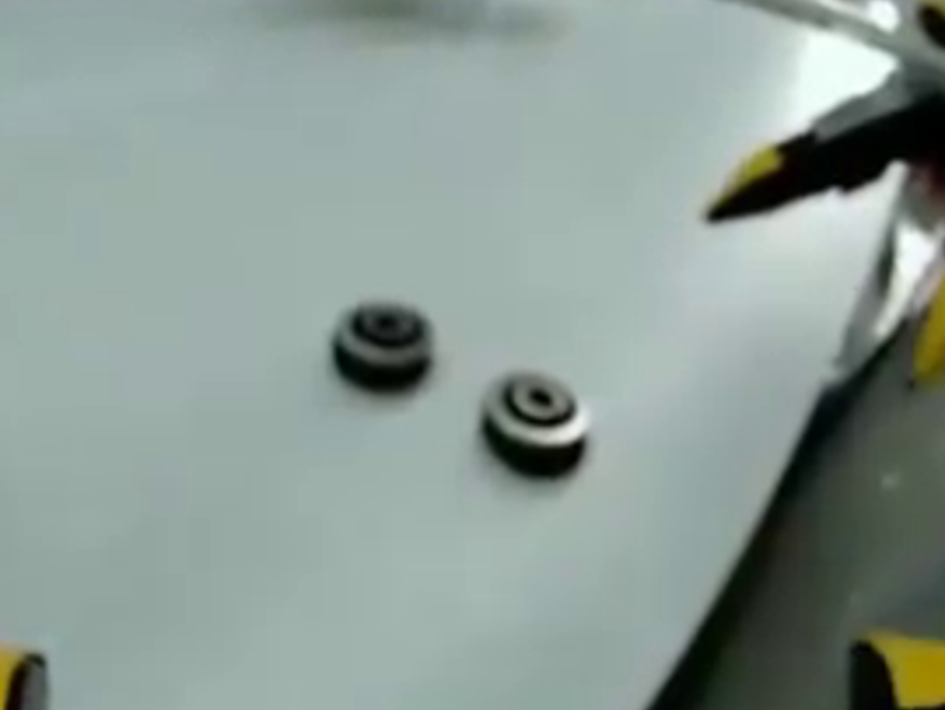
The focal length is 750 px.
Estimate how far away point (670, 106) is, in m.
0.732
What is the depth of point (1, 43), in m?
0.679
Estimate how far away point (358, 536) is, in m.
0.244
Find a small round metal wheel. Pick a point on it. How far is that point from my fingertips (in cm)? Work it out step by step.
Where the fingertips would meet: pixel (455, 662), depth ≈ 11.6 cm
Small round metal wheel: pixel (530, 414), depth ≈ 27.7 cm
Forward = object depth − fingertip depth = 27.7 − 11.6 = 16.1 cm
Right of the fingertips ≈ 3.3 cm
Down from the fingertips ≈ -2.1 cm
Total distance = √(forward² + right² + down²) = √(16.1² + 3.3² + (-2.1)²) = 16.6 cm
